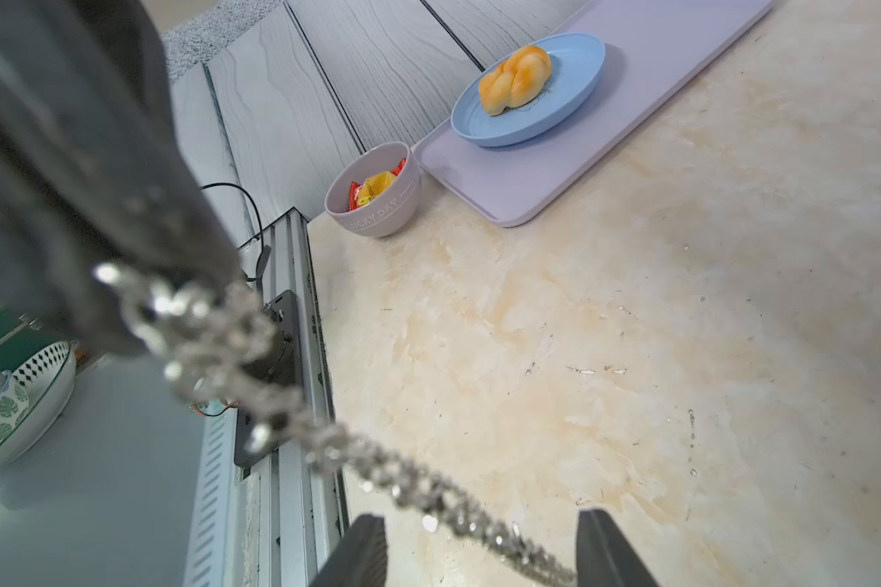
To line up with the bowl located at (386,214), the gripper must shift left.
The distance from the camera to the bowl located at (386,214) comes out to 19 inches.
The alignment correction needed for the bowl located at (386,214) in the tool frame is 4 inches left and 3 inches down.
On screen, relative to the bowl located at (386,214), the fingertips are lower.
